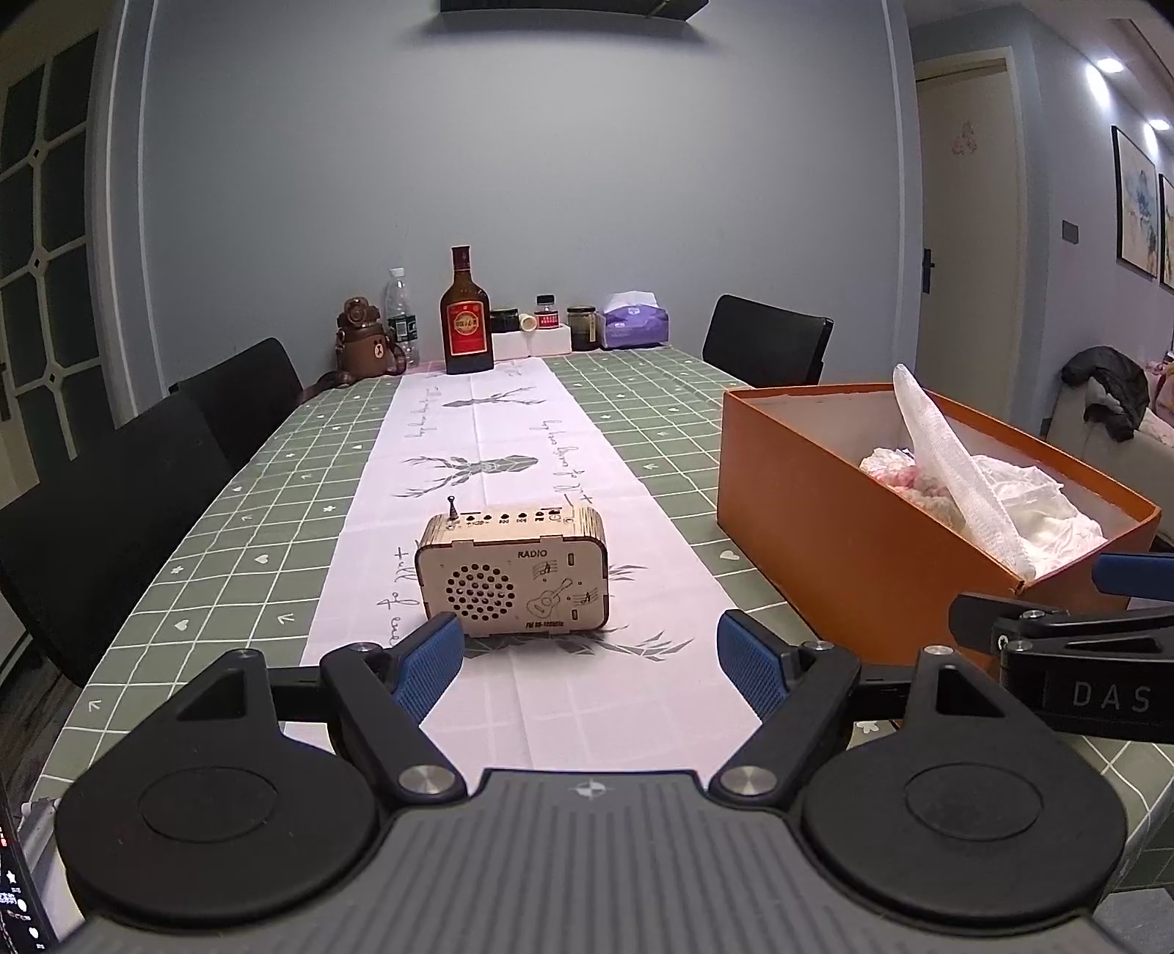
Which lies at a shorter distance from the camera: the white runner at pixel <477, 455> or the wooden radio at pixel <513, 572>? The wooden radio.
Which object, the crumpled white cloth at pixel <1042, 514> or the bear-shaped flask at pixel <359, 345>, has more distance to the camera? The bear-shaped flask.
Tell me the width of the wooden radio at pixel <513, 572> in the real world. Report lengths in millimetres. 81 millimetres.
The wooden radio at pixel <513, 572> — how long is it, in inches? 4.6 inches.
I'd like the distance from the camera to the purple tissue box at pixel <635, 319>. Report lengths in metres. 1.175 metres.
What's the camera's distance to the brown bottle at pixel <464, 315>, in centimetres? 100.4 centimetres.
